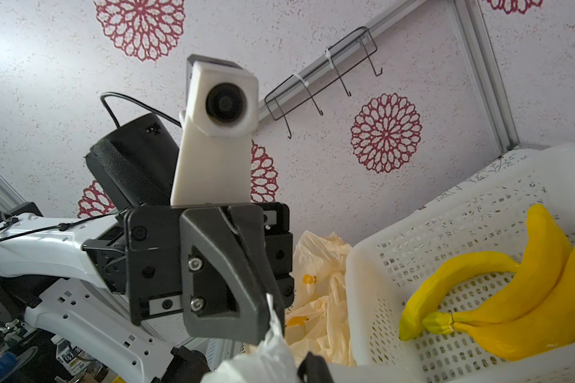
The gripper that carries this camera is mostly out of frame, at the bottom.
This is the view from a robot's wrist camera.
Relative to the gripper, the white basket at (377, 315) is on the right.
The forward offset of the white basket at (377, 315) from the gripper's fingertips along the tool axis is 24 centimetres.
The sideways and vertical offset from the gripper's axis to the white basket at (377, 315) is 11 centimetres to the right and 22 centimetres down.
